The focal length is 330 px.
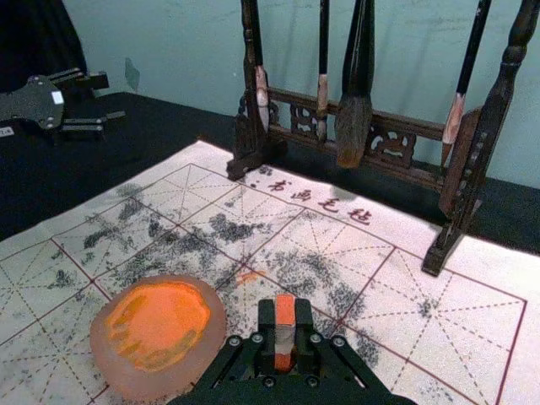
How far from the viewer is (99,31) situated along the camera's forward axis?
756 mm

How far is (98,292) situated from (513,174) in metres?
0.441

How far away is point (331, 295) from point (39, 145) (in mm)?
570

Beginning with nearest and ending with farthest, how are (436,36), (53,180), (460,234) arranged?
(460,234) < (436,36) < (53,180)

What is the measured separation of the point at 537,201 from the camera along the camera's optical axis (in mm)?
337

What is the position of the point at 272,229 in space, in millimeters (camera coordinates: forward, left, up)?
(339, -5, -27)

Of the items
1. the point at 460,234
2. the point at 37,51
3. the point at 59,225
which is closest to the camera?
the point at 460,234

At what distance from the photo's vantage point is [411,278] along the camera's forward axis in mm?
273

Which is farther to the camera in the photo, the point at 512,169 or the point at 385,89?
the point at 385,89

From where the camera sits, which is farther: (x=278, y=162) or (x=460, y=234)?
(x=278, y=162)

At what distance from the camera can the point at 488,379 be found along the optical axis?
205mm

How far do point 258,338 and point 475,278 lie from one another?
21.1cm

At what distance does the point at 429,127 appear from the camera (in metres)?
0.265

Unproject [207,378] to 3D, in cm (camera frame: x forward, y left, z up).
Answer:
(12.2, 2.2, -6.5)

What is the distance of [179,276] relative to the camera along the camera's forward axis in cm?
27.8

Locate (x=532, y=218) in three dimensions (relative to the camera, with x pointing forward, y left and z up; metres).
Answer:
(0.318, -0.256, -0.015)

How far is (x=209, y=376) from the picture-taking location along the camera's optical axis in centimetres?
12.3

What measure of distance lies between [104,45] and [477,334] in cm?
88.4

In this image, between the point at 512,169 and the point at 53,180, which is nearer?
the point at 512,169

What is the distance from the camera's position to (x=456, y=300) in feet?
0.828

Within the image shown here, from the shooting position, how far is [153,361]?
0.222 metres

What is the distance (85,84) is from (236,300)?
11.54 inches

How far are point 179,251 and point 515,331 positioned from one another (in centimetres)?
28.1
